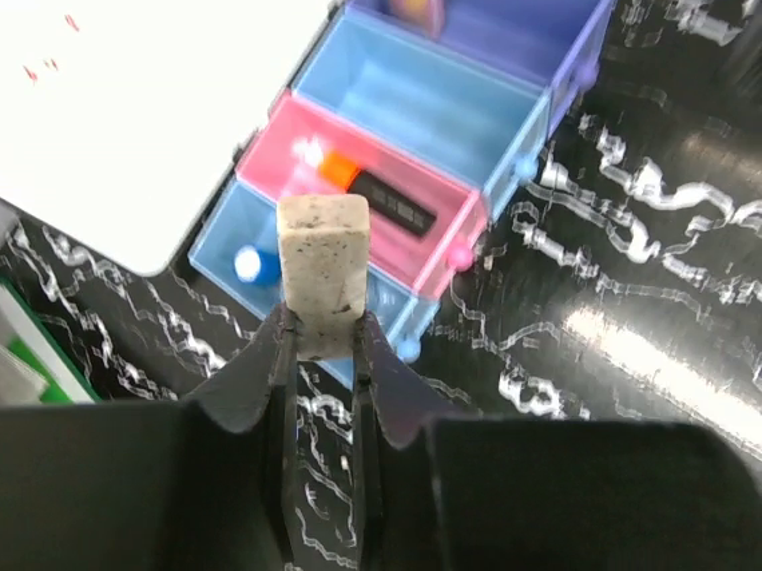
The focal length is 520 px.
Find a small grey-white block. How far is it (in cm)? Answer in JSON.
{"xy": [324, 229], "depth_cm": 11.0}
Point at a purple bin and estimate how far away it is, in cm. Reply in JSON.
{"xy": [523, 16], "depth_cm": 39.0}
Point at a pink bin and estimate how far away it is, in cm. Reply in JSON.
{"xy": [273, 169], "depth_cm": 42.6}
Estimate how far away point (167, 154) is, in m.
0.440
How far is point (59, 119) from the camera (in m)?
0.416
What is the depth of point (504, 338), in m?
0.378
